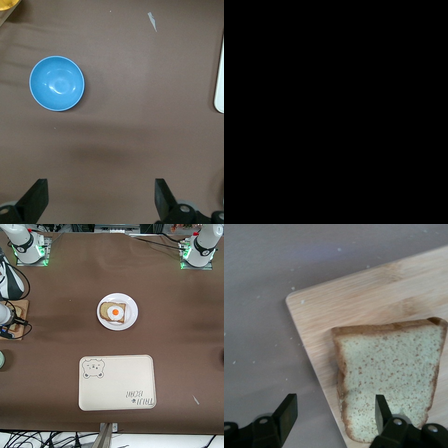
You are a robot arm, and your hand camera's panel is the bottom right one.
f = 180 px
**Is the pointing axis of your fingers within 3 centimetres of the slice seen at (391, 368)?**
no

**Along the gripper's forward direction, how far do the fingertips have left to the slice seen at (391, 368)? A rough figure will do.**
2 centimetres

